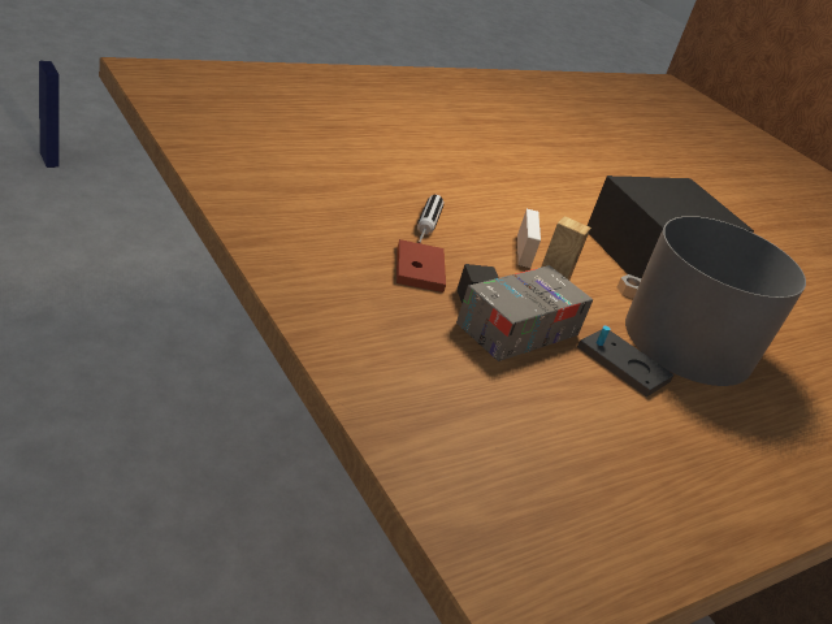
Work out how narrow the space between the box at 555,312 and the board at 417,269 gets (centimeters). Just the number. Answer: 4.6
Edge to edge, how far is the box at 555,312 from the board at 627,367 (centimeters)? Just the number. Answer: 1.1
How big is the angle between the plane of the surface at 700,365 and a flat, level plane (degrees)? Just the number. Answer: 88
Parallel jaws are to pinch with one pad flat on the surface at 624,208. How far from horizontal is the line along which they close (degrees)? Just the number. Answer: 0
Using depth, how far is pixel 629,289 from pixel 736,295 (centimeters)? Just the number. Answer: 16.9
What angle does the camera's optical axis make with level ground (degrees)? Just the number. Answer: 34
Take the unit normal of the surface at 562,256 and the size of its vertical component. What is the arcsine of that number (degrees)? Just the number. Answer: 0
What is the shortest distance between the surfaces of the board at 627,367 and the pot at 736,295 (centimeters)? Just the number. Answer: 1.2
